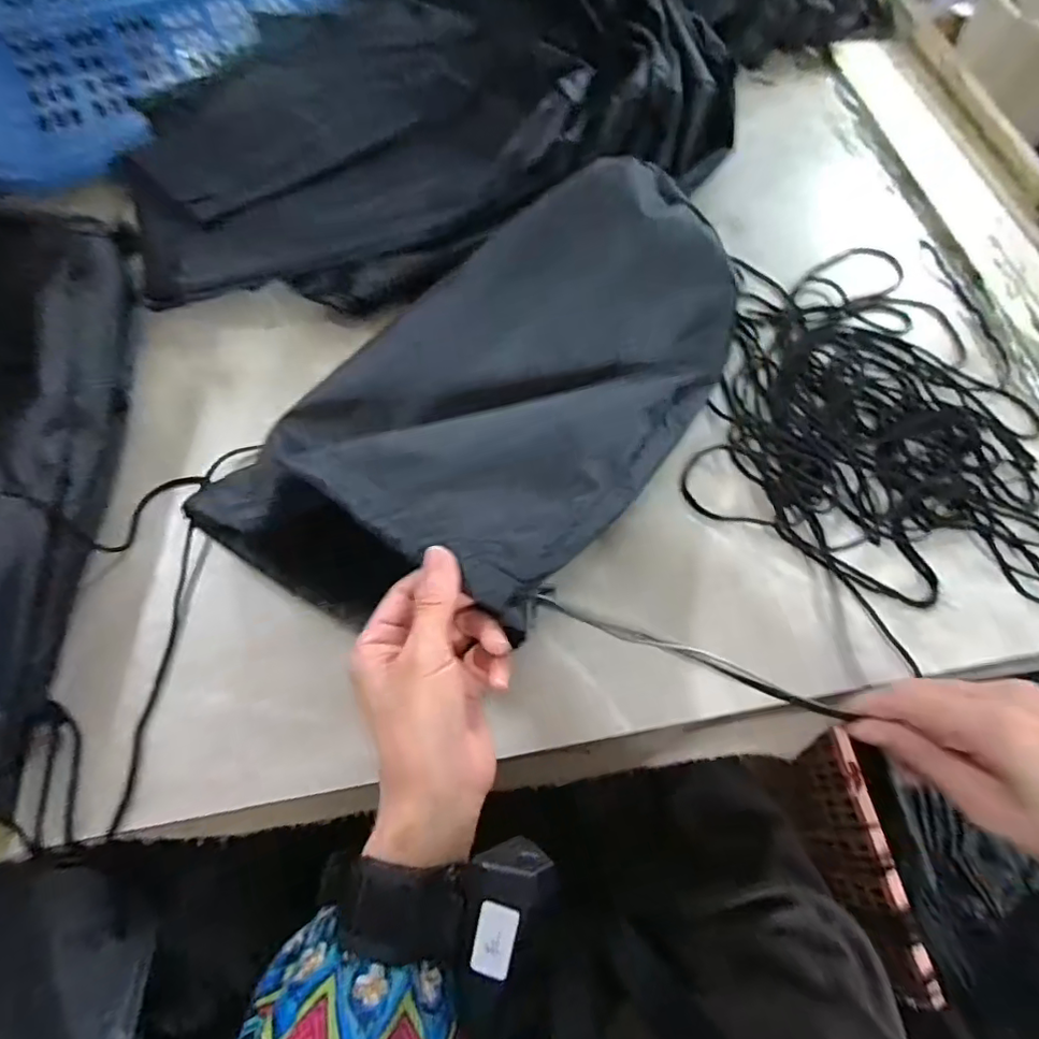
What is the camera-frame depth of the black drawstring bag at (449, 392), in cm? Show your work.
Opposite edges: (312, 605), (722, 244)
Physical size across the line of sight ~ 38.6 cm
Size in pixels = sqrt((722 - 312)**2 + (605 - 244)**2) = 546 px
Focal length ~ 600 px
Distance = focal length * physical size / size in pixels = 600 * 38.6 / 546 = 42.4 cm
